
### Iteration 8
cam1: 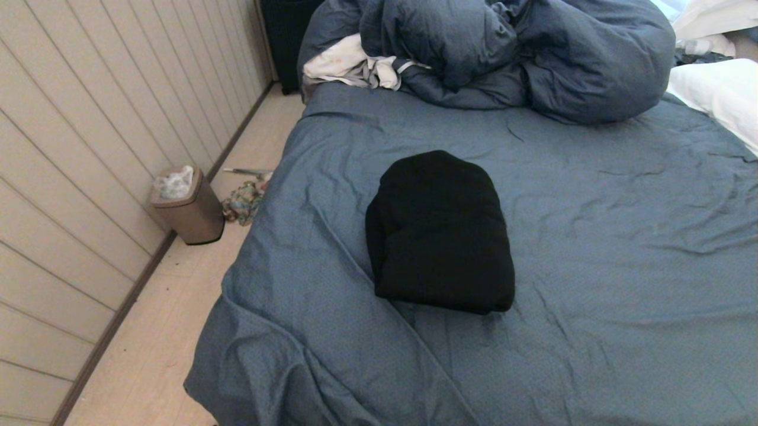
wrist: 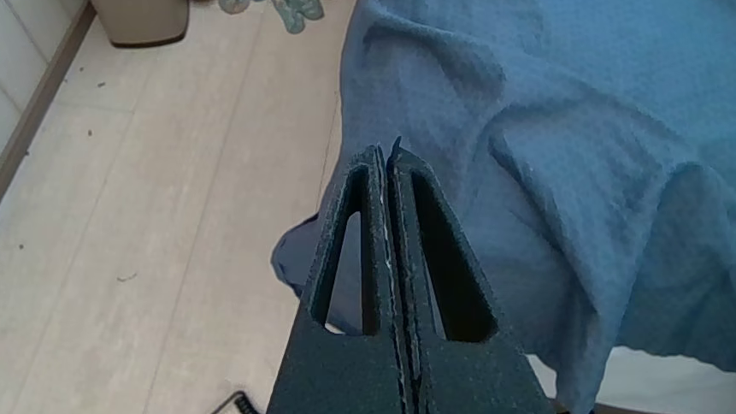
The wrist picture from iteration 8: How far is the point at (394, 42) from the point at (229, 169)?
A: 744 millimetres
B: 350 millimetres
A
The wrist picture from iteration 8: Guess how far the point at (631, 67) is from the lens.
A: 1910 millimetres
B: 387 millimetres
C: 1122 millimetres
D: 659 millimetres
B

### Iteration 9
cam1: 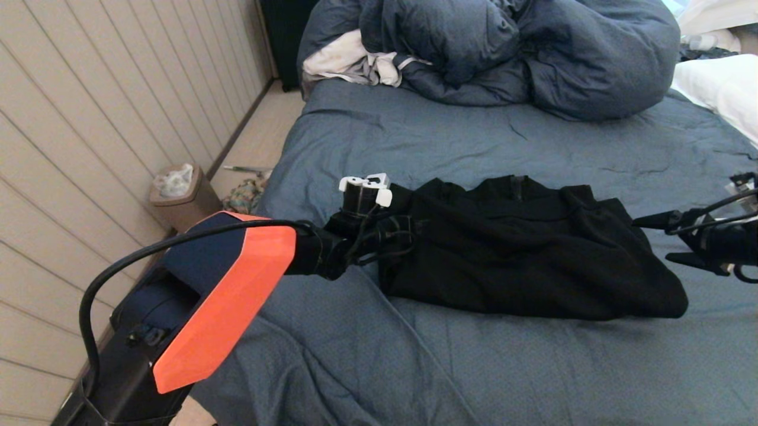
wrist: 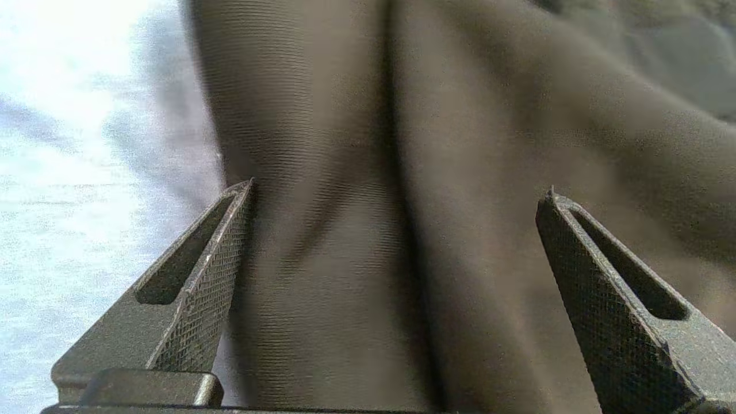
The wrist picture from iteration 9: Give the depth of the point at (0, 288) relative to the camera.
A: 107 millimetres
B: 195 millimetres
A
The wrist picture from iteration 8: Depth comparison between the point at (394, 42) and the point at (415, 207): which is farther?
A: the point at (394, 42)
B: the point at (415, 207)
A
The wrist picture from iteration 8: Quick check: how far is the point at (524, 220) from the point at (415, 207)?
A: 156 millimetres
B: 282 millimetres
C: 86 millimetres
B
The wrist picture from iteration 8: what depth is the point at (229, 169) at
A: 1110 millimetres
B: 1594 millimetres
A
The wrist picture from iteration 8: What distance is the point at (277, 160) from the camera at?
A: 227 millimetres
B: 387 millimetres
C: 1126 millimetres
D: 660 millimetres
C
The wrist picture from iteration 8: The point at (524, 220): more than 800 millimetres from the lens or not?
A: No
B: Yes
A
